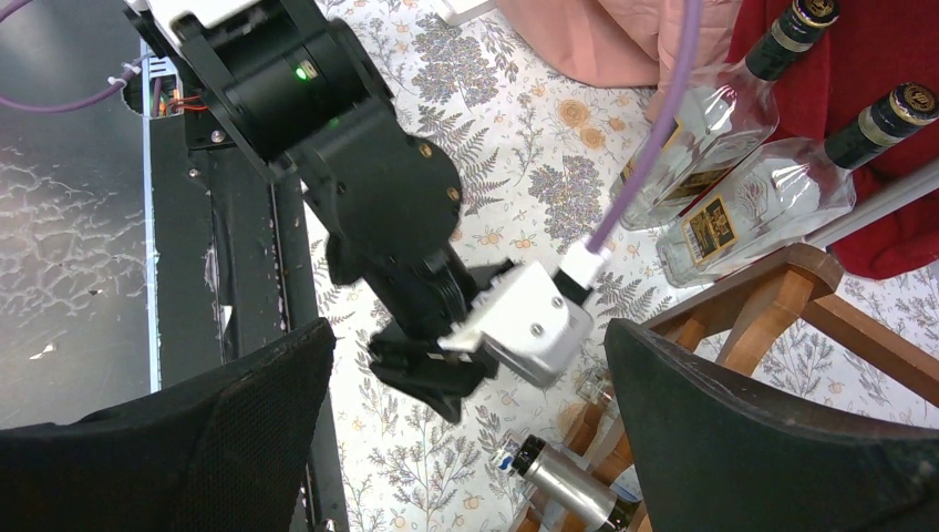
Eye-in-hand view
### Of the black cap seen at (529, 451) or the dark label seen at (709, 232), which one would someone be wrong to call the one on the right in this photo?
the black cap

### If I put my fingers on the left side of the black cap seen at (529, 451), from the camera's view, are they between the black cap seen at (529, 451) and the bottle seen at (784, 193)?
no

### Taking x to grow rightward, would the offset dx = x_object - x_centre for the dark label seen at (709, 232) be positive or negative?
positive

